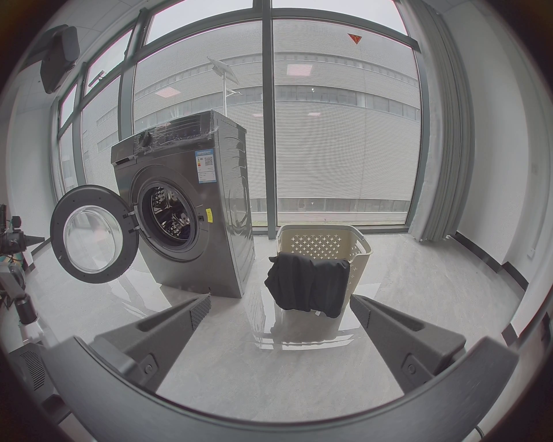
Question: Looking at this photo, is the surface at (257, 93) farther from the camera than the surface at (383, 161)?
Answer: no

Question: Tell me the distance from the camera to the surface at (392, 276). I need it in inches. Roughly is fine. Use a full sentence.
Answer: Looking through the camera, the surface at (392, 276) is about 31 inches away.

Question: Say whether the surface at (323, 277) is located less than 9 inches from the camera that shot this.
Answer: no

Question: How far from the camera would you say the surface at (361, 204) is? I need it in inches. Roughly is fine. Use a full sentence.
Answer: Relative to the camera, the surface at (361, 204) sits at a depth of 51 inches.

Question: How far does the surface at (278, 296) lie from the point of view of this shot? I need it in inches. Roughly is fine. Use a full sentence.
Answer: The distance from the camera to the surface at (278, 296) is 21 inches.

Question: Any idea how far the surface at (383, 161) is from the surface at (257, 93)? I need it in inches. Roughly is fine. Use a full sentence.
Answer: The surface at (383, 161) and the surface at (257, 93) are 47 inches apart.

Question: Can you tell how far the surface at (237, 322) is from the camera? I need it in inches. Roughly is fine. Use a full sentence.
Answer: The camera sees the surface at (237, 322) at a depth of 23 inches.

